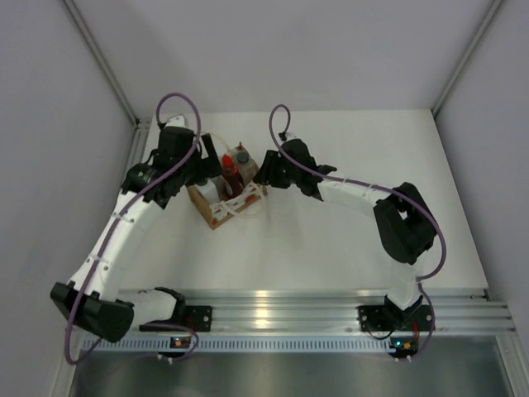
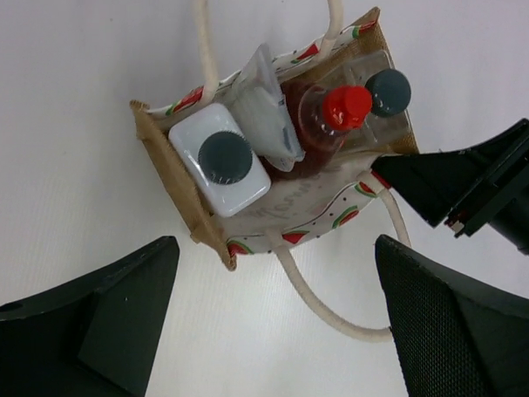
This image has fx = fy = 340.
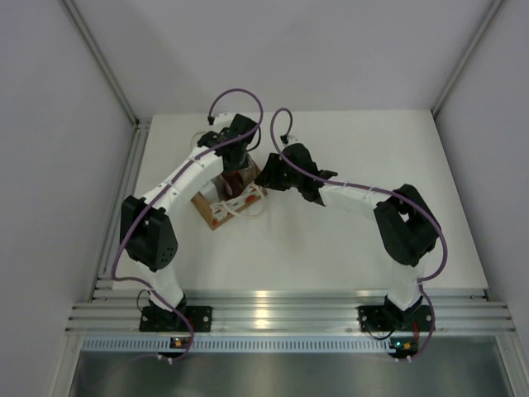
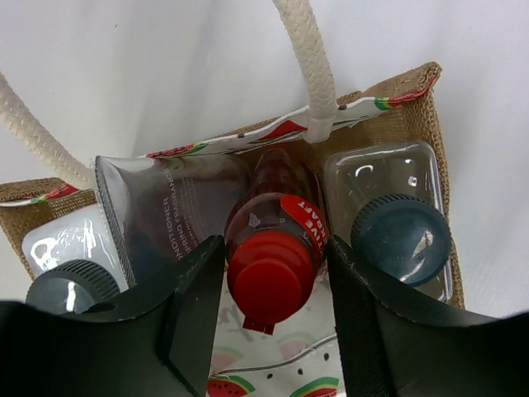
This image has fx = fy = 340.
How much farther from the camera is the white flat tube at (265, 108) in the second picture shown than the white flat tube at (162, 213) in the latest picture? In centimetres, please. 9.4 centimeters
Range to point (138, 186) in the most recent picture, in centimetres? 12.8 centimeters
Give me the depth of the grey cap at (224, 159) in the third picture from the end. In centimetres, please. 22.5 centimeters
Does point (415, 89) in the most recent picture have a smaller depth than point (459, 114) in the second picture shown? Yes
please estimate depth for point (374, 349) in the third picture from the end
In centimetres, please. 46.1 centimeters
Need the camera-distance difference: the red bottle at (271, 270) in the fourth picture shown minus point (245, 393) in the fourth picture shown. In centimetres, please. -8.0 centimeters
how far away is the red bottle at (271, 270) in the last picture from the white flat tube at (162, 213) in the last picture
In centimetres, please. 6.0 centimeters
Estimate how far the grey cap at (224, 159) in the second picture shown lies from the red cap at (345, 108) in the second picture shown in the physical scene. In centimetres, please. 8.6 centimeters
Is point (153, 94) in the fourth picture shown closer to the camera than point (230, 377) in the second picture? Yes
